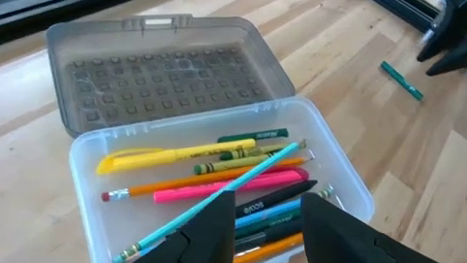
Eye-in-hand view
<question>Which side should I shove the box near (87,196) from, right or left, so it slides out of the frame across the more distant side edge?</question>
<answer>left</answer>
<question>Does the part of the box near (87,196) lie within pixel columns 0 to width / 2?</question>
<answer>yes</answer>
